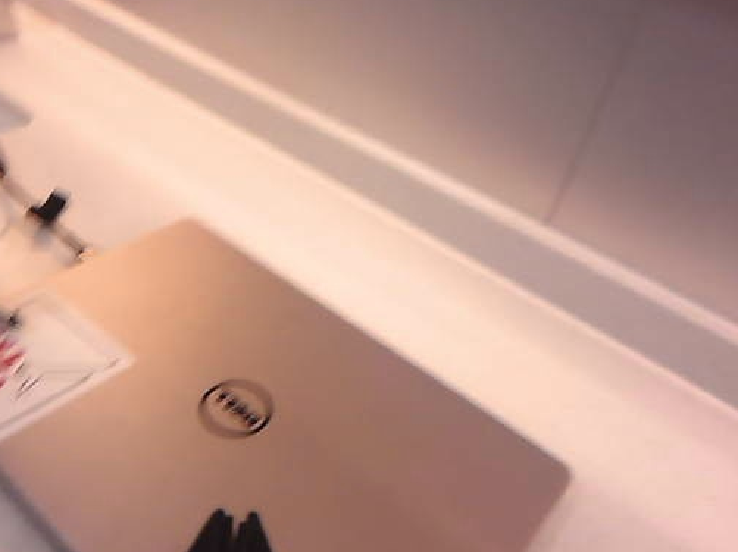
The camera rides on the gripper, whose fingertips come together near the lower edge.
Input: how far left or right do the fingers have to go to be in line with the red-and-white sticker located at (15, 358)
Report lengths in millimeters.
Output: left: 159 mm
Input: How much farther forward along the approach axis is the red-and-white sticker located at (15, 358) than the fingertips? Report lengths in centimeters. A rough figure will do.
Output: approximately 24 cm
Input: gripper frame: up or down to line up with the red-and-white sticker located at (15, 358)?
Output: down
